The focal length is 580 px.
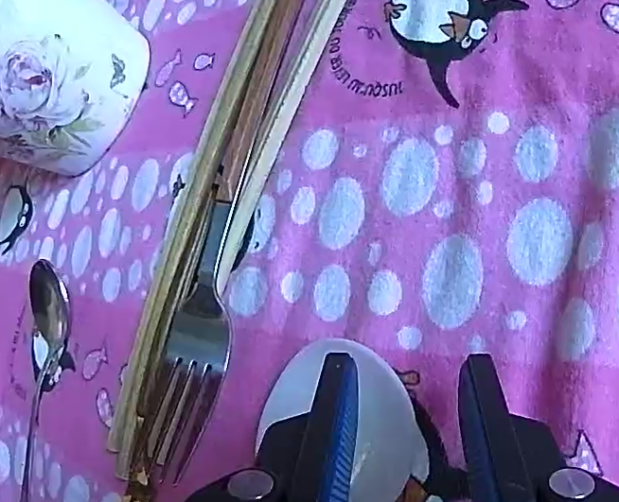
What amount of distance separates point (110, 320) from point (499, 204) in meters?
0.168

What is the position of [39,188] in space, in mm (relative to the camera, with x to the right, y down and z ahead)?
(-165, -36, 326)

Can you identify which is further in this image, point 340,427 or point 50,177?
point 50,177

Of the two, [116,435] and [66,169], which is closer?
[116,435]

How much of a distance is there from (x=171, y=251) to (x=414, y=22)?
0.122 metres

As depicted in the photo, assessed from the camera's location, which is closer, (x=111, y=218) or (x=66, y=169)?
(x=111, y=218)

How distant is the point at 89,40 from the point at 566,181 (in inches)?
8.85

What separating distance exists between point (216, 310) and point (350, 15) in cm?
11.8

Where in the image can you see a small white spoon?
(374,454)

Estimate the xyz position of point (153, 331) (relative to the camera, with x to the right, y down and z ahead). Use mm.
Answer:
(-58, 30, 212)

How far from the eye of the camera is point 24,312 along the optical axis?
0.290 meters

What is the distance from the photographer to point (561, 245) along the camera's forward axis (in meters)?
0.132

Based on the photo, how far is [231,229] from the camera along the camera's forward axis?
202 mm

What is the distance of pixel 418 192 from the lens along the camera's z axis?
0.162 m

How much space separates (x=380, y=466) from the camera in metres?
0.136

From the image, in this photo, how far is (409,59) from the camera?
0.596 feet

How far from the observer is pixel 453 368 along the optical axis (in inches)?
5.52

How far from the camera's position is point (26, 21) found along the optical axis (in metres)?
0.223
